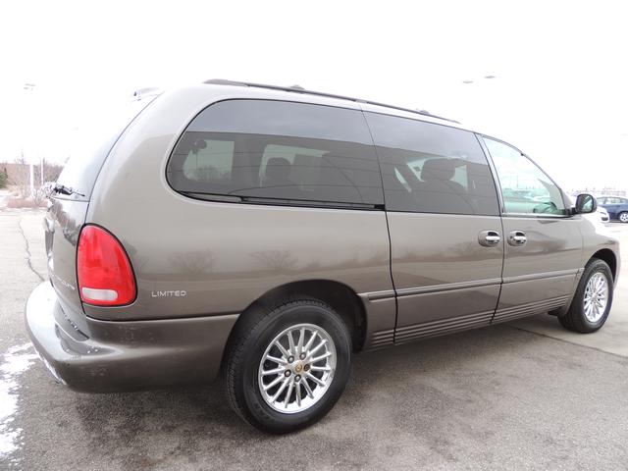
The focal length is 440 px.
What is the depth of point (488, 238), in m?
2.764
